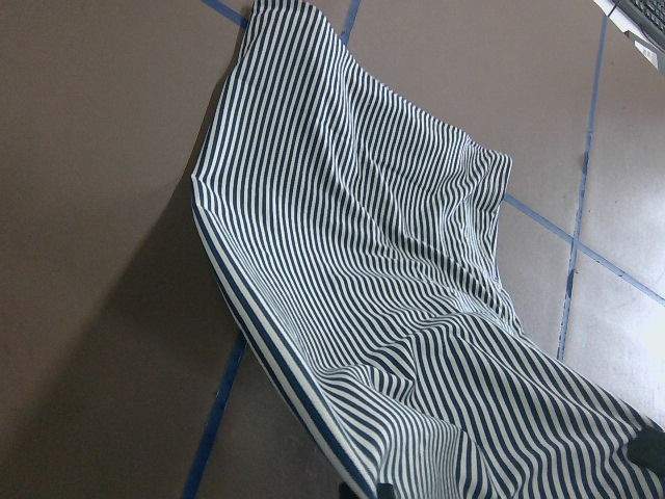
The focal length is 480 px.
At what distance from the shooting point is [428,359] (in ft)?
1.33

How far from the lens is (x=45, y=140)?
324 mm

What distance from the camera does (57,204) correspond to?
32.4cm

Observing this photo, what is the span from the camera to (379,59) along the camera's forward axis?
1.620ft

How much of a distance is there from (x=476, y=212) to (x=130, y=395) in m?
0.38

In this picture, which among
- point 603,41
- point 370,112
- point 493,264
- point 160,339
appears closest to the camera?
point 160,339

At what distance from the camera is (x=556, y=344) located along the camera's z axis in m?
0.58

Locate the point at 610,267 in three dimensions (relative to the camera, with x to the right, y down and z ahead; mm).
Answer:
(385, 21, 670)

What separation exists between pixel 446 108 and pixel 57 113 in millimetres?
381

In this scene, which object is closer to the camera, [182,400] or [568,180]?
[182,400]

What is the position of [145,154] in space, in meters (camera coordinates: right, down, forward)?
(-0.139, -0.073, 0.358)

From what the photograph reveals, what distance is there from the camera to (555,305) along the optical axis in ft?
1.95

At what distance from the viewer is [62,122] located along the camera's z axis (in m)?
0.33

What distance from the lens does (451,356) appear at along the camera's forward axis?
0.41 m

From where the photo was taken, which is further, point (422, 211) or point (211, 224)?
point (422, 211)

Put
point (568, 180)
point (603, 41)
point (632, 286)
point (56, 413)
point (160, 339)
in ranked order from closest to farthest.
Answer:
point (56, 413), point (160, 339), point (568, 180), point (632, 286), point (603, 41)

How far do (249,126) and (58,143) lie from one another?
0.457ft

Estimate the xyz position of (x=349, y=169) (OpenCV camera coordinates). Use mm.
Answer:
(15, -74, 437)

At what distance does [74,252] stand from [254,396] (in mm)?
167

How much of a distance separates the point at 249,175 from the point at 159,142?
72 millimetres

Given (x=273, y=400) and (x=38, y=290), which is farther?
(x=273, y=400)

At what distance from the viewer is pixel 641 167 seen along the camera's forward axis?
2.475ft

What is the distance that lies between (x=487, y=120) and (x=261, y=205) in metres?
0.32
